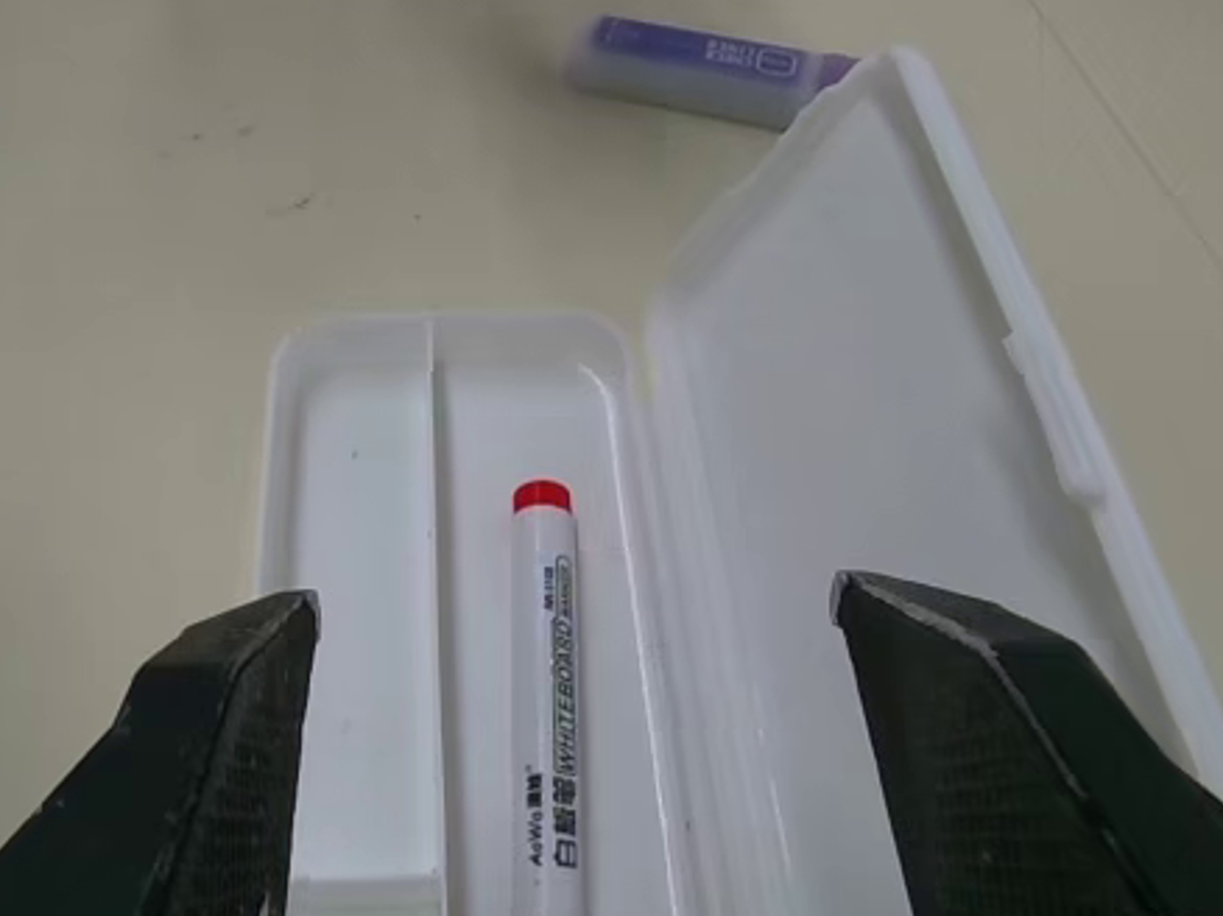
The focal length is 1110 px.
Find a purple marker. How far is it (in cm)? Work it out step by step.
Location: (635, 60)
Opposite edges: (703, 112), (716, 35)
Size in the image = sqrt((716 - 703)^2 + (112 - 35)^2) = 78 px
True size ≈ 2.3 cm
Distance from the camera = focal length * true size / size in the image = 1110 * 2.3 / 78 = 32.7 cm
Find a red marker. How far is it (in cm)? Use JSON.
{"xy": [548, 707], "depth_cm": 21.9}
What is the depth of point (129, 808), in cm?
6.6
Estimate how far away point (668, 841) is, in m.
0.217
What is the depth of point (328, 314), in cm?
28.6
